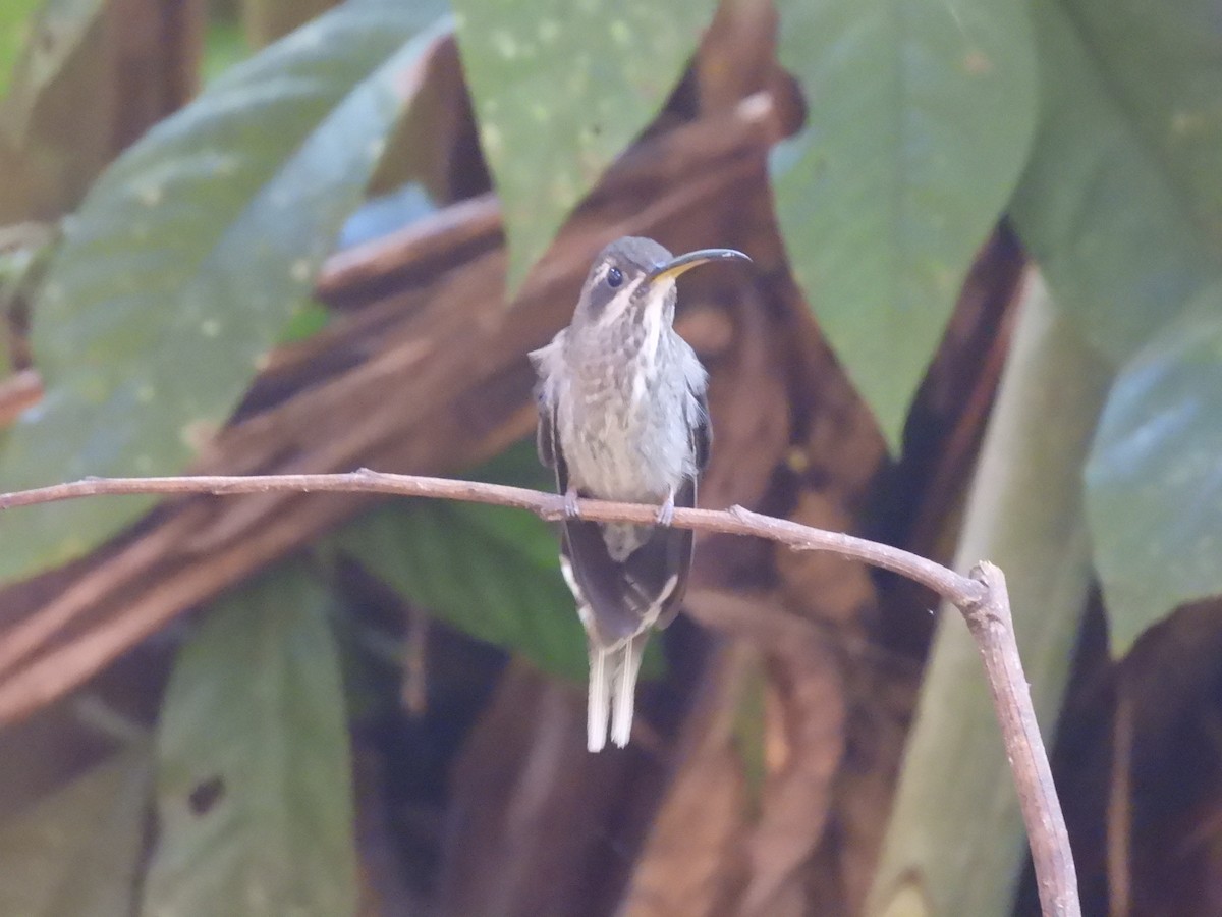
what is distance of the spot at pixel column 166, row 52 to the camera
1) 0.869 m
2) 0.523 m
2)
Does the spot at pixel column 353, row 352 appear deeper in the image than the hummingbird near column 625, row 457?
1) Yes
2) No
1)
Please tell me the depth of the spot at pixel column 367, row 510 as seen from the camera.
1) 0.310 m
2) 0.445 m
3) 0.639 m
2)
Is the separation between the spot at pixel column 273, row 169 and the camera under 0.19 m?
1) No
2) Yes
1)
What's the spatial distance between the hummingbird near column 625, row 457 and the spot at pixel column 273, row 169?
1) 0.223 m
2) 0.114 m
2)
